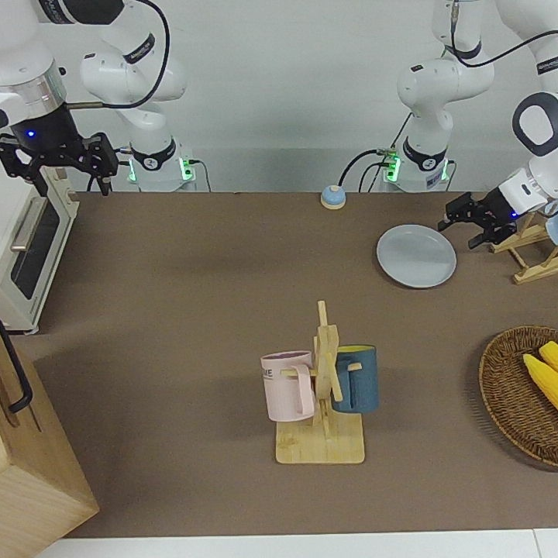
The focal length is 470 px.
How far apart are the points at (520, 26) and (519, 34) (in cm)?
2.6
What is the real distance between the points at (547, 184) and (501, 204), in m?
0.088
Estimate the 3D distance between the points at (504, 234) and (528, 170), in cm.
16.9
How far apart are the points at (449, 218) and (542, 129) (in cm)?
23.4
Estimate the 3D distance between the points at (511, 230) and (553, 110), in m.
0.257
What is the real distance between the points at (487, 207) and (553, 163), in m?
0.147
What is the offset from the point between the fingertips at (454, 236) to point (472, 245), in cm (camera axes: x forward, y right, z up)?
0.7, 4.1, -1.8
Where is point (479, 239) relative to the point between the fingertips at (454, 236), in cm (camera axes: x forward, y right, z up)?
-0.4, 5.3, -0.5
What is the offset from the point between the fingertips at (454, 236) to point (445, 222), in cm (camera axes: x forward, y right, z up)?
-4.4, -3.4, 2.7
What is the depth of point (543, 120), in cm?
81.1
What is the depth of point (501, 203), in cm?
90.8
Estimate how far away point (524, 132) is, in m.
0.838
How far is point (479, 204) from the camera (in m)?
0.946
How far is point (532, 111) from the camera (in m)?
0.826
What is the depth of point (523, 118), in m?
0.839
